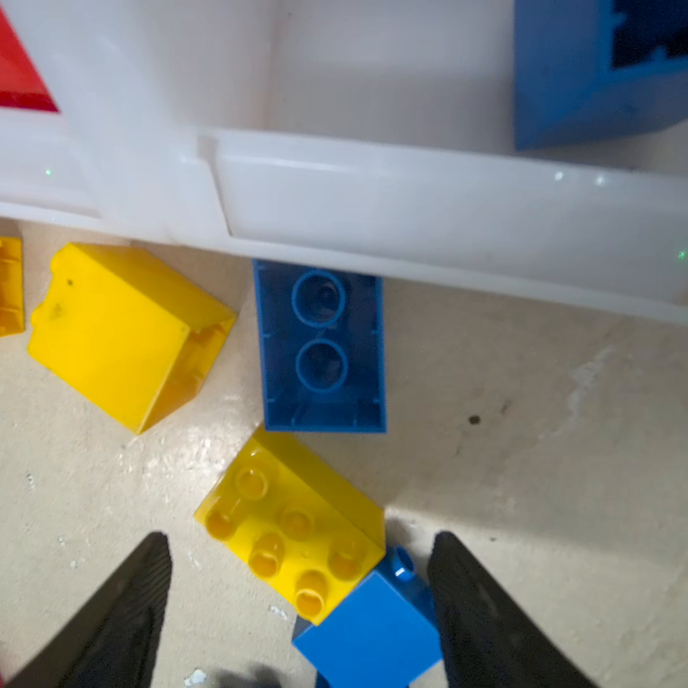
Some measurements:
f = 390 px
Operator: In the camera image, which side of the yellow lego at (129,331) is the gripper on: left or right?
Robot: right
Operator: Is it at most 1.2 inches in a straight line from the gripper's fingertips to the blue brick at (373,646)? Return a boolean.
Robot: false
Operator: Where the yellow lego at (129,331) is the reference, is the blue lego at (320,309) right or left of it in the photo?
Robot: right
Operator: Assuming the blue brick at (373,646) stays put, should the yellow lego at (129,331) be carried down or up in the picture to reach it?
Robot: down
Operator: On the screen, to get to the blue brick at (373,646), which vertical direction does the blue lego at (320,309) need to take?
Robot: down
